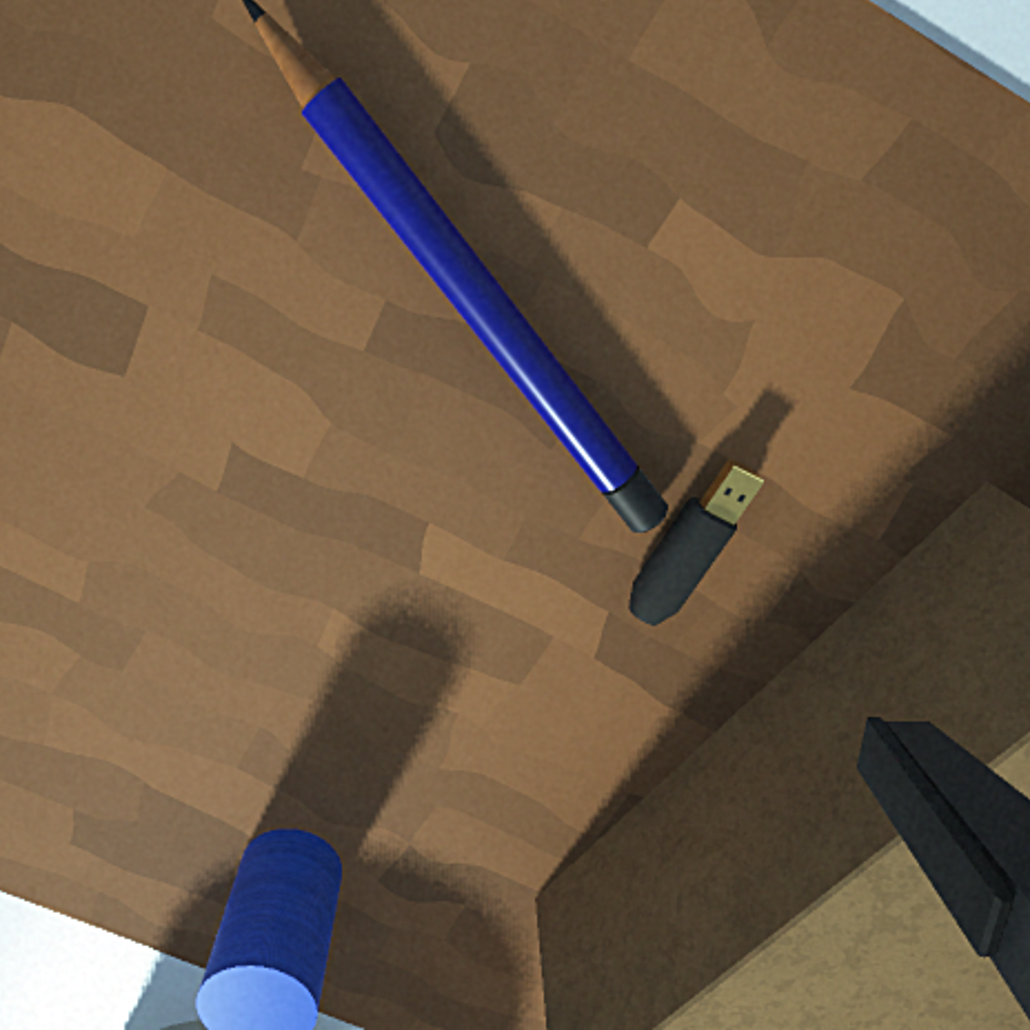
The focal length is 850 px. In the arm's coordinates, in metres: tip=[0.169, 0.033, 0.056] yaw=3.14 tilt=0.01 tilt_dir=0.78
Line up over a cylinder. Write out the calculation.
Cylinder: pixel (274, 935)
Spot straight below the gripper: (432, 422)
Gap right in the image ≈ -0.039 m
Gap up in the image ≈ -0.121 m
Image right, in the arm's axes = (cos(yaw), sin(yaw)) = (cos(3.14), sin(3.14)) = (-1.000, 0.002)
Image up, in the arm's axes = (-sin(yaw), cos(yaw)) = (-0.002, -1.000)
Move = gap right × image right + gap up × image up = -0.039 × (-1.000, 0.002) + (-0.121) × (-0.002, -1.000) = (0.039, 0.121) m
Target = tip + move = (0.169, 0.033) + (0.039, 0.121) = (0.208, 0.154) m
Length of the move = √(0.039² + 0.121²) = 0.127 m
Lined up before moving (within 0.02 m)? 0.127 ≥ 0.02, so no
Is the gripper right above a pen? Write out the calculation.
Pen: pixel (460, 276)
Spot straight below the gripper: (432, 422)
Gap right in the image ≈ 0.007 m
Gap up in the image ≈ 0.034 m
Image right, in the arm's axes = (cos(yaw), sin(yaw)) = (cos(3.14), sin(3.14)) = (-1.000, 0.002)
Image up, in the arm's axes = (-sin(yaw), cos(yaw)) = (-0.002, -1.000)
Move = gap right × image right + gap up × image up = 0.007 × (-1.000, 0.002) + 0.034 × (-0.002, -1.000) = (-0.007, -0.034) m
Target = tip + move = (0.169, 0.033) + (-0.007, -0.034) = (0.162, -0.001) m
Length of the move = √((-0.007)² + (-0.034)²) = 0.035 m
Lined up (within 0.02 m)? 0.035 ≥ 0.02, so no
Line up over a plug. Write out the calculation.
Plug: pixel (691, 544)
Spot straight below the gripper: (432, 422)
Gap right in the image ≈ 0.059 m
Gap up in the image ≈ -0.026 m
Image right, in the arm's axes = (cos(yaw), sin(yaw)) = (cos(3.14), sin(3.14)) = (-1.000, 0.002)
Image up, in the arm's axes = (-sin(yaw), cos(yaw)) = (-0.002, -1.000)
Move = gap right × image right + gap up × image up = 0.059 × (-1.000, 0.002) + (-0.026) × (-0.002, -1.000) = (-0.059, 0.026) m
Target = tip + move = (0.169, 0.033) + (-0.059, 0.026) = (0.110, 0.059) m
Length of the move = √((-0.059)² + 0.026²) = 0.064 m
Lined up before moving (within 0.02 m)? 0.064 ≥ 0.02, so no
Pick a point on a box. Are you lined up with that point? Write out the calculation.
Box: pixel (802, 844)
Spot straight below the gripper: (432, 422)
Gap right in the image ≈ 0.079 m
Gap up in the image ≈ -0.078 m
Image right, in the arm's axes = (cos(yaw), sin(yaw)) = (cos(3.14), sin(3.14)) = (-1.000, 0.002)
Image up, in the arm's axes = (-sin(yaw), cos(yaw)) = (-0.002, -1.000)
Move = gap right × image right + gap up × image up = 0.079 × (-1.000, 0.002) + (-0.078) × (-0.002, -1.000) = (-0.079, 0.078) m
Target = tip + move = (0.169, 0.033) + (-0.079, 0.078) = (0.090, 0.111) m
Length of the move = √((-0.079)² + 0.078²) = 0.111 m
Lined up (within 0.02 m)? 0.111 ≥ 0.02, so no
